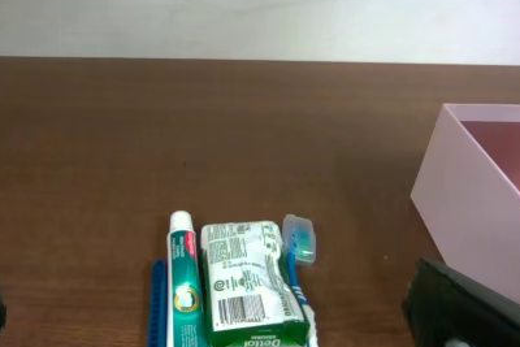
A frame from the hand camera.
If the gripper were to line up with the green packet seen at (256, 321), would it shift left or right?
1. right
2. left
1. right
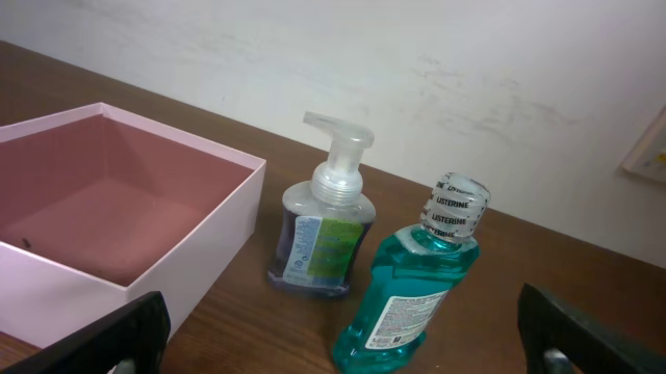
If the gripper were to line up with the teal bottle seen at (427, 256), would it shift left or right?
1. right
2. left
1. right
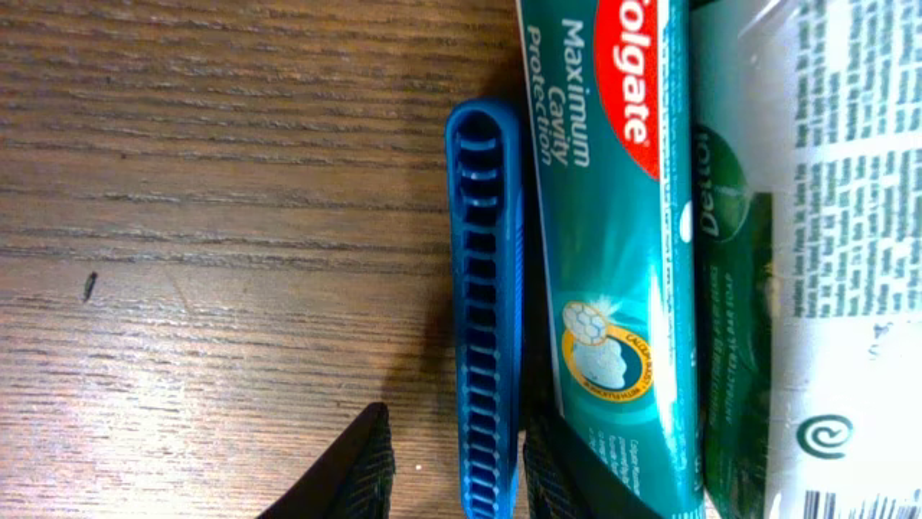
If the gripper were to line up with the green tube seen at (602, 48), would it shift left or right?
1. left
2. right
2. right
